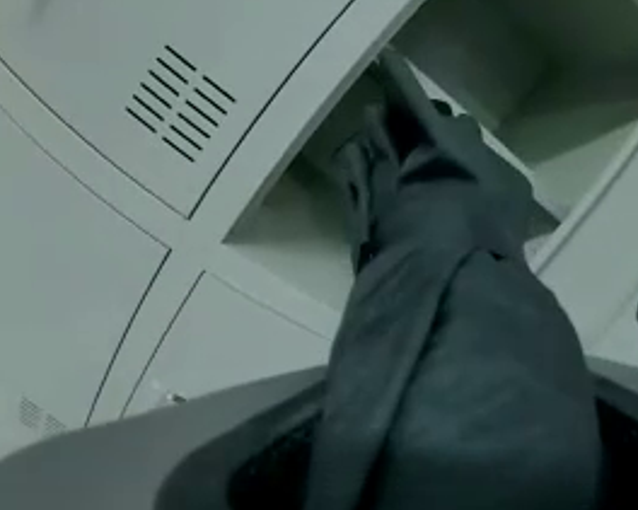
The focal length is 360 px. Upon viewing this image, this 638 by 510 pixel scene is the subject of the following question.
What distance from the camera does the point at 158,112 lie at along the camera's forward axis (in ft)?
0.86

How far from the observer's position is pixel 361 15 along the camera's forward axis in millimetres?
219

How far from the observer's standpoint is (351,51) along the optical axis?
231mm

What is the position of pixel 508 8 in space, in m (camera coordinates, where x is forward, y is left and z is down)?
(0.462, -0.296, -0.417)

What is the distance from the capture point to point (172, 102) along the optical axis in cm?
25.7

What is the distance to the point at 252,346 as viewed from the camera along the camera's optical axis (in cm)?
35.0

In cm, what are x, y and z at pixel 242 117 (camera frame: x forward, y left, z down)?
(25.8, 5.8, -9.5)

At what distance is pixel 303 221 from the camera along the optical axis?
0.44 metres

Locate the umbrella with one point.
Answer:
(450, 344)

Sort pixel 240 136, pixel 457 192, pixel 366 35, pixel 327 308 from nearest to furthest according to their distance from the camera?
pixel 457 192, pixel 366 35, pixel 240 136, pixel 327 308

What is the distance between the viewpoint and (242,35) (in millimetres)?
232

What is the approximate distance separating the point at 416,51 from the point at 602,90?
0.33 m

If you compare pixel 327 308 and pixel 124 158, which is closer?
pixel 124 158

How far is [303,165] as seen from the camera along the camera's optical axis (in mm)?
625

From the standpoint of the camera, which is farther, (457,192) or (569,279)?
(569,279)

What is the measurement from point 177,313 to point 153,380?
0.301 feet

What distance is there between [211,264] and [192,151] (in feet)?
0.30

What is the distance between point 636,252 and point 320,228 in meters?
0.35
